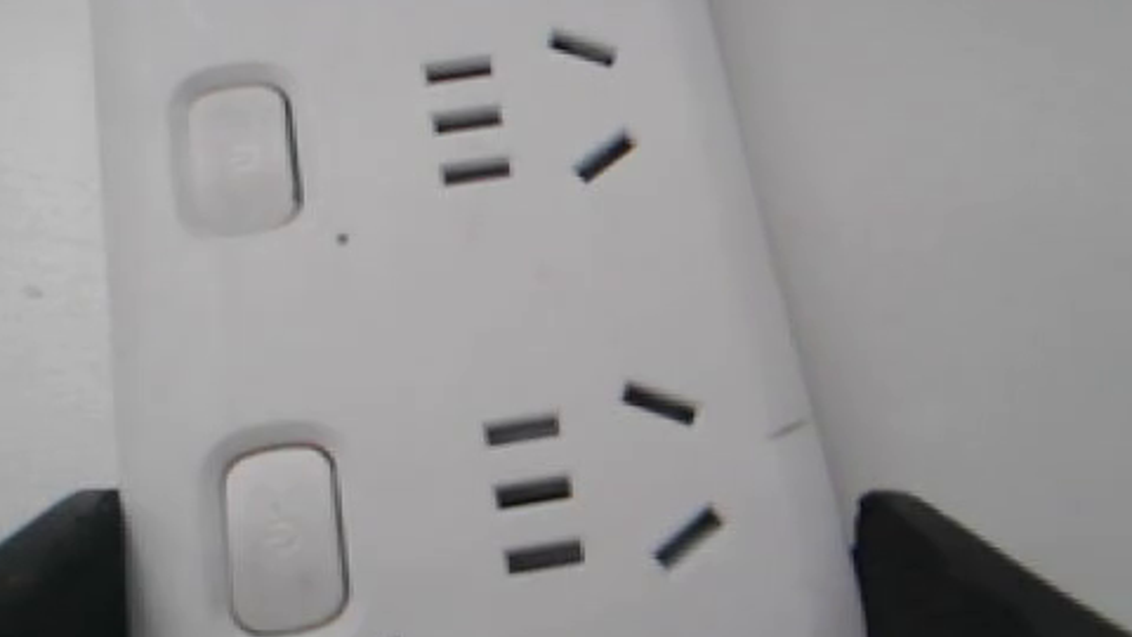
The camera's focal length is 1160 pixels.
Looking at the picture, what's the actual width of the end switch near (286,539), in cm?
1.1 cm
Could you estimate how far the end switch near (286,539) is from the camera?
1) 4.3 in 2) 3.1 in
1
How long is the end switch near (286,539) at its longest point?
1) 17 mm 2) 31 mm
1
